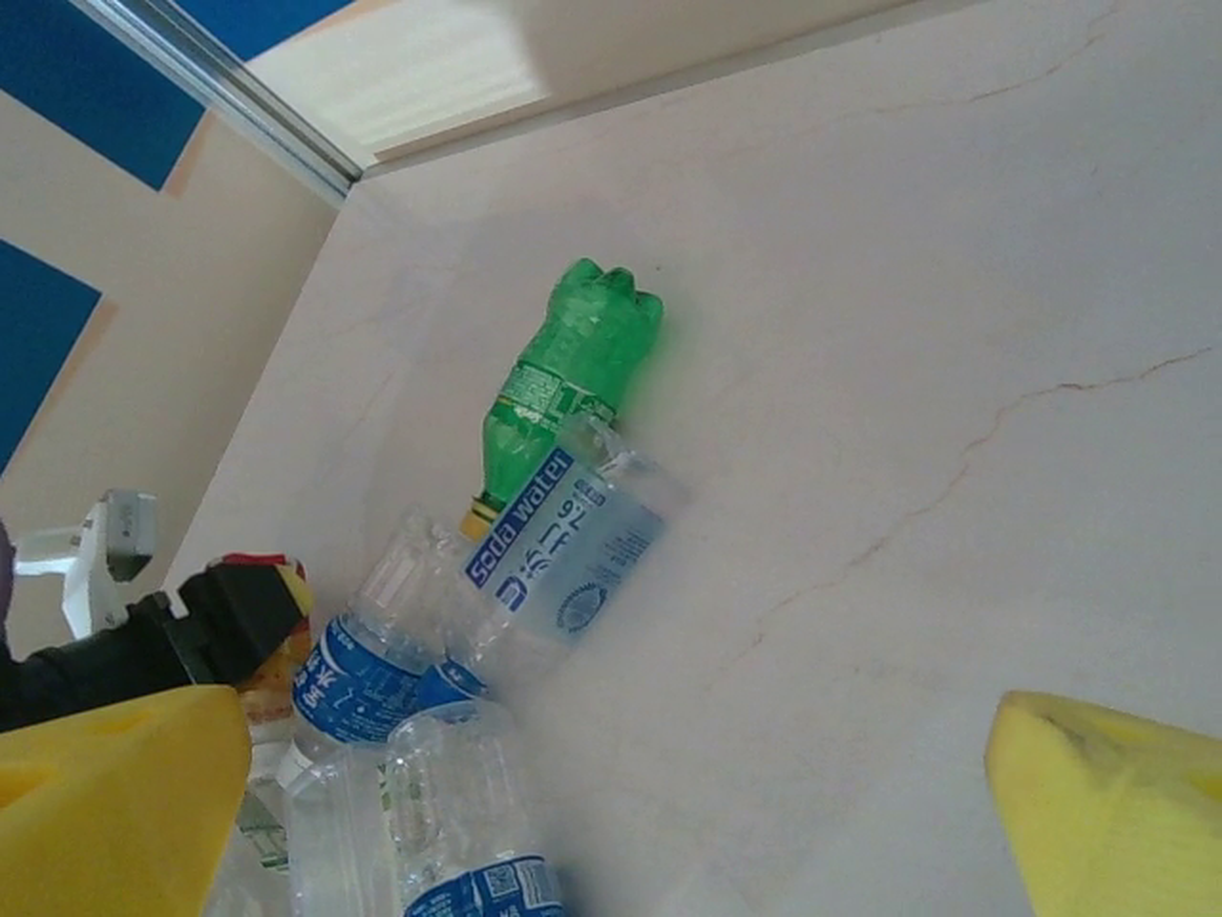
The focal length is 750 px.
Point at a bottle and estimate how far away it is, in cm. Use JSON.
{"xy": [354, 688], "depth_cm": 37.0}
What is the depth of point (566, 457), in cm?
34.9
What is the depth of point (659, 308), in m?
0.406
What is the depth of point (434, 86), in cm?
64.8
